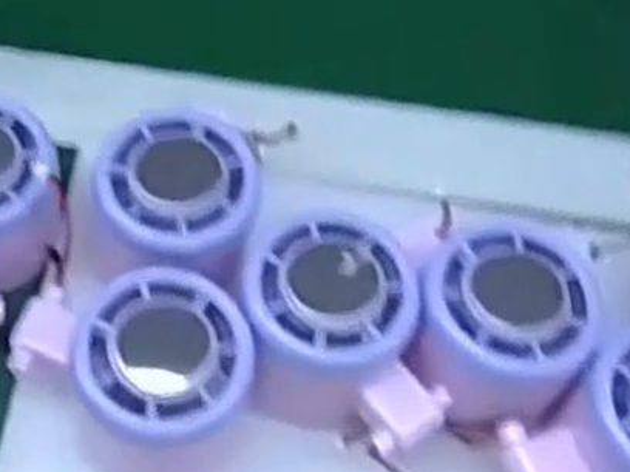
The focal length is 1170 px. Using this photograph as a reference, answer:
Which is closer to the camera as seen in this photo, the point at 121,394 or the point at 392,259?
the point at 121,394

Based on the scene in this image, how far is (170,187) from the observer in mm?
383

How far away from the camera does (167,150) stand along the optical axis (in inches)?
15.31

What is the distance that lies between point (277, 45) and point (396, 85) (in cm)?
6.9

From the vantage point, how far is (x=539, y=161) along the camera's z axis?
1.558 ft

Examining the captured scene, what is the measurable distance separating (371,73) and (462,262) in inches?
11.09

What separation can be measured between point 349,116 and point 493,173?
60 millimetres

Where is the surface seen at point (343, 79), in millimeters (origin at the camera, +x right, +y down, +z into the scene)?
(16, -87, 651)

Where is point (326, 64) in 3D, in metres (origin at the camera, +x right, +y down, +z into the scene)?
(0.007, -0.095, 0.651)

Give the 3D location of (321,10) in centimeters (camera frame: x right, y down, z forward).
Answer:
(0.4, -12.6, 65.1)

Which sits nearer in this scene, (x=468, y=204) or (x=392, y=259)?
(x=392, y=259)

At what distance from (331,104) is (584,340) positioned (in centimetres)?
15.3

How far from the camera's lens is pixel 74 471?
14.93 inches

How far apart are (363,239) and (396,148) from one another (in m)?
0.093

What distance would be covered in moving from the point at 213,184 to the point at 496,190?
5.00 inches

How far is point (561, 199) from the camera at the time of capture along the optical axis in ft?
1.513

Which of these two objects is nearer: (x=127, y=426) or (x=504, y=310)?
(x=127, y=426)

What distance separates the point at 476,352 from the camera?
373mm

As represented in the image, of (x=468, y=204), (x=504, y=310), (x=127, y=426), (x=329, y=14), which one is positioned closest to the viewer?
(x=127, y=426)

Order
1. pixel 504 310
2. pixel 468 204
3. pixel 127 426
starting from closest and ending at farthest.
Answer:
pixel 127 426, pixel 504 310, pixel 468 204

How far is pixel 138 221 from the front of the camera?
1.230 feet

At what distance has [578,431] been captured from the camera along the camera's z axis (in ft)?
1.263

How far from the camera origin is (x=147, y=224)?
0.376 metres
